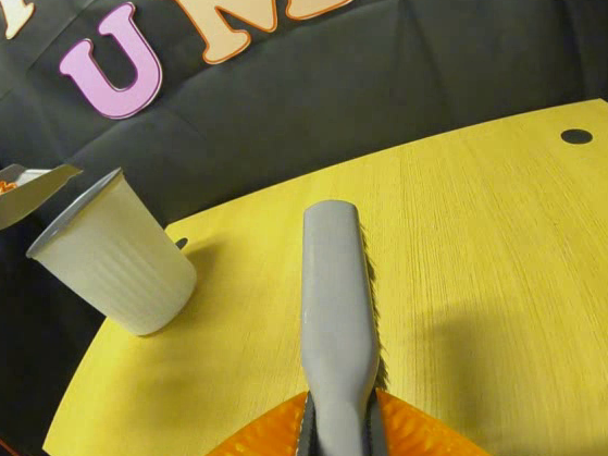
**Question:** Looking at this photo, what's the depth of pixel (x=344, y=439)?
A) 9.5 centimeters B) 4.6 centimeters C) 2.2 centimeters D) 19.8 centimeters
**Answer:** A

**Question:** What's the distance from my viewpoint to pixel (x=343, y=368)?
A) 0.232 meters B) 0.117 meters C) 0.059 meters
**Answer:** B

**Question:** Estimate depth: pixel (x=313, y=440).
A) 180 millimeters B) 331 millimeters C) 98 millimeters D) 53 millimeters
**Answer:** C

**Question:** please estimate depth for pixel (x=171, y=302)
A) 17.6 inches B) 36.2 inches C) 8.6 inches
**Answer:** A

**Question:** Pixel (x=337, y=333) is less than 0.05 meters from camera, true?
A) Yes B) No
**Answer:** B

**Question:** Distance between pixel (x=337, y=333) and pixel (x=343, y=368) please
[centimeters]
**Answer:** 1.7 centimeters

